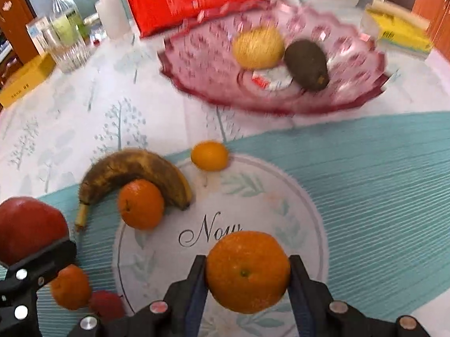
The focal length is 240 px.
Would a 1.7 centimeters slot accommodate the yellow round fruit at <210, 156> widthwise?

No.

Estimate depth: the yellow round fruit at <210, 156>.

22.1 centimeters.

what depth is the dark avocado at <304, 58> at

24.5 centimeters.

